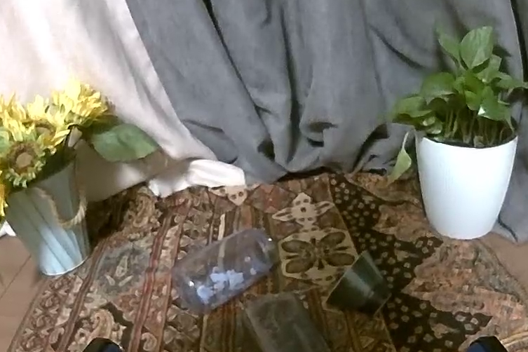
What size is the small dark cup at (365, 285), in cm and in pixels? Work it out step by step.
Real size ≈ 5.7 cm
Opposite edges: (345, 310), (379, 270)
Size in the image = √((379 - 345)² + (310 - 270)²) = 52 px
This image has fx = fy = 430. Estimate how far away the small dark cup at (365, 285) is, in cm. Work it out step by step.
Depth = focal length × real size / size in the image = 430 × 5.7 / 52 = 47.1 cm
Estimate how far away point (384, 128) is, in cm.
66.0
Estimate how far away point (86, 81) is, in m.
0.577
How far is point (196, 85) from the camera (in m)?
0.596
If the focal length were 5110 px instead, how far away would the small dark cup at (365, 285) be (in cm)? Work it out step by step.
Depth = focal length × real size / size in the image = 5110 × 5.7 / 52 = 560.1 cm
